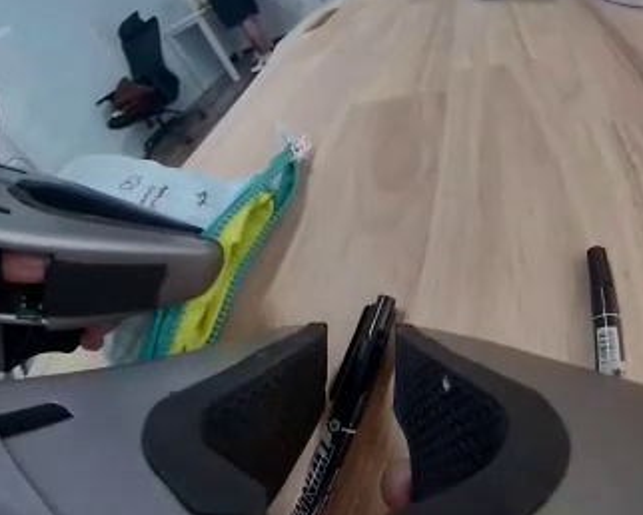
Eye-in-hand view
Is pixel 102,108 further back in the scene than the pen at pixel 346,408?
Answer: Yes.
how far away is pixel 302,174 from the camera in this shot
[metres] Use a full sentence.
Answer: The camera is separated from pixel 302,174 by 0.197m.
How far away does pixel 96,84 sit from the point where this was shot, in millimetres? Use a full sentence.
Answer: The camera sees pixel 96,84 at a depth of 1995mm.
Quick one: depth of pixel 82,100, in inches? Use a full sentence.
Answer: In this image, the depth of pixel 82,100 is roughly 76.5in.
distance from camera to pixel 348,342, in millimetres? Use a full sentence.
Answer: Looking through the camera, pixel 348,342 is about 126mm away.
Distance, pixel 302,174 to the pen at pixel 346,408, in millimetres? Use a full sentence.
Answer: The distance from pixel 302,174 to the pen at pixel 346,408 is 140mm.
